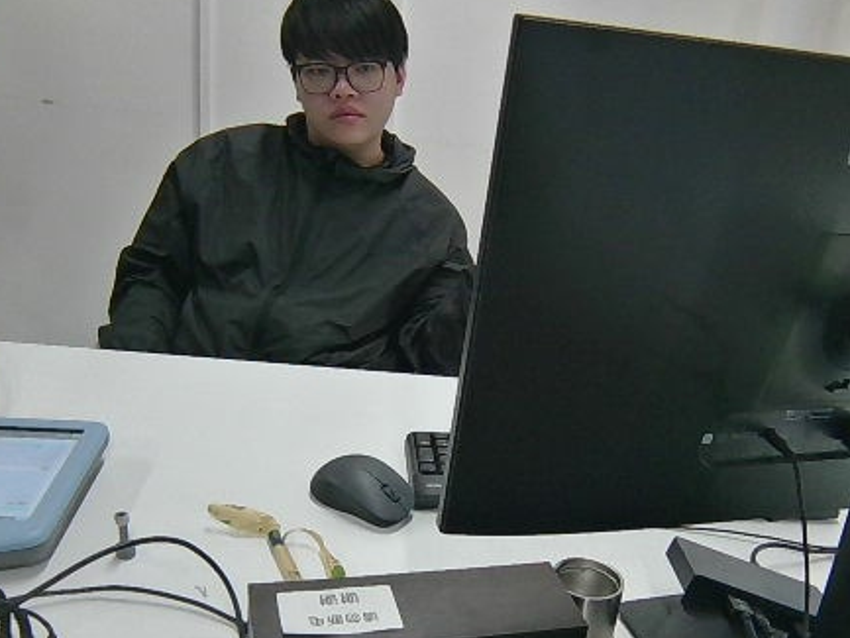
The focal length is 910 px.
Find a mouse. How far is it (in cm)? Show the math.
Location: (356, 485)
Edges: (320, 469), (411, 506)
Size in the image = sqrt((411 - 320)^2 + (506 - 469)^2) = 98 px
Real size: about 9.5 cm
Depth = focal length * real size / size in the image = 910 * 9.5 / 98 = 88.2 cm
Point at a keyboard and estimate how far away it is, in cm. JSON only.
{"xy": [426, 446], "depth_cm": 95.0}
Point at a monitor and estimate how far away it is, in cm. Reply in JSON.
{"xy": [709, 209], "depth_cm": 52.2}
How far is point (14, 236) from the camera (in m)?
2.259
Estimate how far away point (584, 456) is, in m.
0.587
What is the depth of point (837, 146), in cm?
52.8
